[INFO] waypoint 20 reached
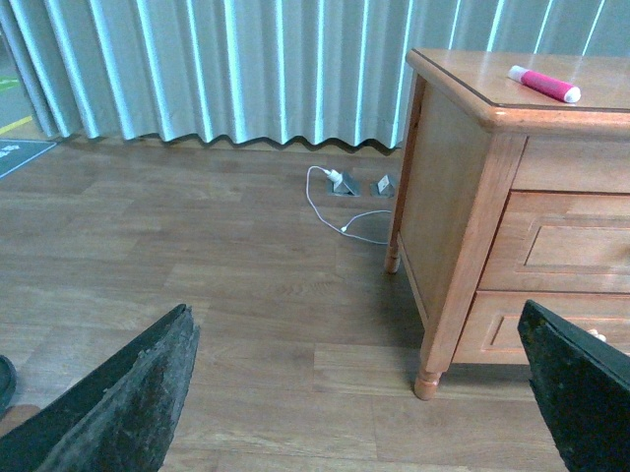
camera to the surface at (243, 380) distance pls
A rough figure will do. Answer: 0.73 m.
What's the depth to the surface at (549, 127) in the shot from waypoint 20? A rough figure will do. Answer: 0.40 m.
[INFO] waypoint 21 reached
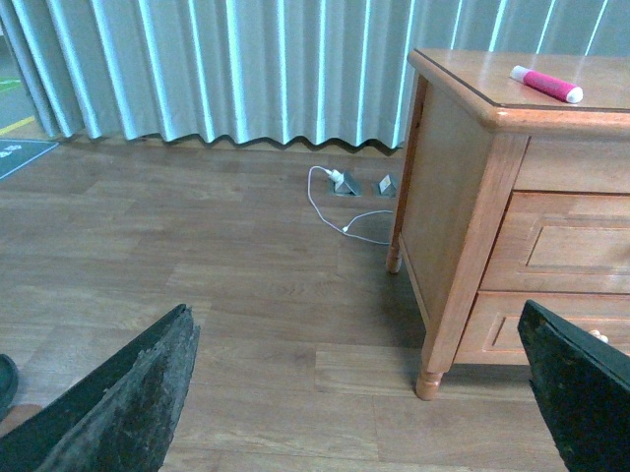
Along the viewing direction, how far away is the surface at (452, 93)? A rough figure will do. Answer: 0.50 m.
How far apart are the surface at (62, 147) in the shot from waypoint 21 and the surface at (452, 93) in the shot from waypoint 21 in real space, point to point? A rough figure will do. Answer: 1.82 m.
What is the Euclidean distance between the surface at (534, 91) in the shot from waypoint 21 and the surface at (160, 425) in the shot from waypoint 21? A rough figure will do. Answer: 0.51 m.
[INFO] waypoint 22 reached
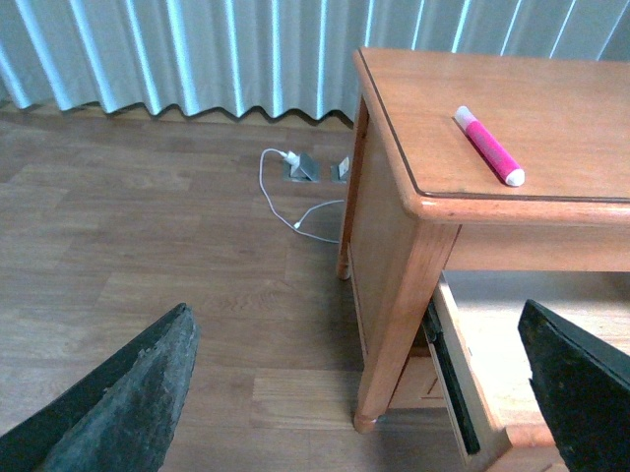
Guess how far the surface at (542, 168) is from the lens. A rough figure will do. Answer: 0.37 m.
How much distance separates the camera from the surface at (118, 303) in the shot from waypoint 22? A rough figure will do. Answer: 0.88 m.
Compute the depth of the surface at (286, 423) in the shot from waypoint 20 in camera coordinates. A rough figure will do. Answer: 0.66 m.
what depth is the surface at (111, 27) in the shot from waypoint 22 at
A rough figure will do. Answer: 1.35 m.
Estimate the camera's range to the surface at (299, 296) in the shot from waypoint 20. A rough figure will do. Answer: 0.94 m.
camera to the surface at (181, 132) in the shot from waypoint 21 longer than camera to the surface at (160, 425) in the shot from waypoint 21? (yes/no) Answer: Yes.
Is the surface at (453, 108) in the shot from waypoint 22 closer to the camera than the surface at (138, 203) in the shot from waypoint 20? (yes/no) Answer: Yes.
